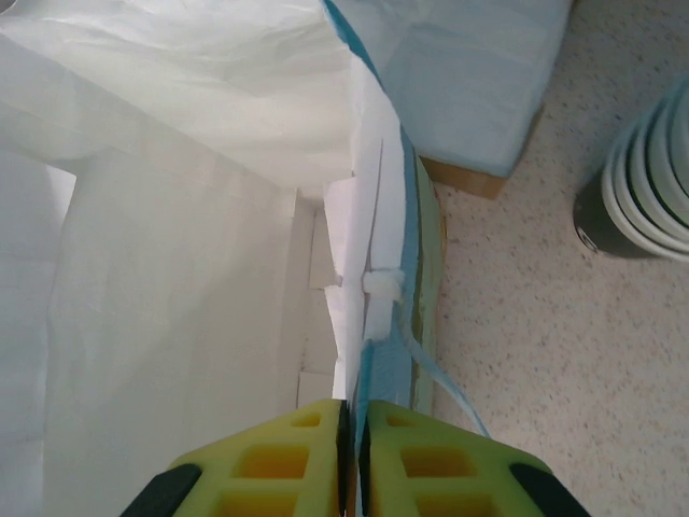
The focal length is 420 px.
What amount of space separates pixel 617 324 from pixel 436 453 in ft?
1.000

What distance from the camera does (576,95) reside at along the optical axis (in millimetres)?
333

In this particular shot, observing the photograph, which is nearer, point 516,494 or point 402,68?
point 516,494

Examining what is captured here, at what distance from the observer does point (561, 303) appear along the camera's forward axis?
1.050ft

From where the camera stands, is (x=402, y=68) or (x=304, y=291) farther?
(x=402, y=68)

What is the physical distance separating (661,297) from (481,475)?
1.068 feet

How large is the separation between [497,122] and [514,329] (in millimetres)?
155

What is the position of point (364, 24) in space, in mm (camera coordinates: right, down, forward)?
(14, -185, 324)

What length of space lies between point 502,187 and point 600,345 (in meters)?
0.139

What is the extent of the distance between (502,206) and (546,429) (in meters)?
0.173

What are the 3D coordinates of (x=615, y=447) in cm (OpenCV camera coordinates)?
(19.6, 13.4, 30.3)

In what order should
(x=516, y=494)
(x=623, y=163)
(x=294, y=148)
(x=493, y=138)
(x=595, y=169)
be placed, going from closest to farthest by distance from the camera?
(x=516, y=494)
(x=294, y=148)
(x=623, y=163)
(x=493, y=138)
(x=595, y=169)

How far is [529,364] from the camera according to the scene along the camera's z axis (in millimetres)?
320

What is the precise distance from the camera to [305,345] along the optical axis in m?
0.238

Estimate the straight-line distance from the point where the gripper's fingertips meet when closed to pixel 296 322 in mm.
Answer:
143

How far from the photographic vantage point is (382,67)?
1.046ft

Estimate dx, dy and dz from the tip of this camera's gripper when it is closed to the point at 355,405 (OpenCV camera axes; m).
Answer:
(0.001, -0.006, -0.009)

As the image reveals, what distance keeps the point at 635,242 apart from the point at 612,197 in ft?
0.100

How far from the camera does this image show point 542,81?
0.303m

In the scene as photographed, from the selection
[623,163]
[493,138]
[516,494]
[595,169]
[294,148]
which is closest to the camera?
[516,494]

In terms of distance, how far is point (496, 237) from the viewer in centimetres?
33.4

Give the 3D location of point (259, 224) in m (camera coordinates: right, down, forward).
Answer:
(-0.042, -0.019, 0.206)

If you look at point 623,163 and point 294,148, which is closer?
point 294,148

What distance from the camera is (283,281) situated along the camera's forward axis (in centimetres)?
22.3

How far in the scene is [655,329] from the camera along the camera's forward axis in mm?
306

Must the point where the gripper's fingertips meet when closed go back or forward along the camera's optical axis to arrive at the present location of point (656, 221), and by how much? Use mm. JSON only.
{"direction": "forward", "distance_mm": 104}

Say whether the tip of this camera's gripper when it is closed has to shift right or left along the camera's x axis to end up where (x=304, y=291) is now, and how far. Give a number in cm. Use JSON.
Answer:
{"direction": "left", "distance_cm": 2.5}
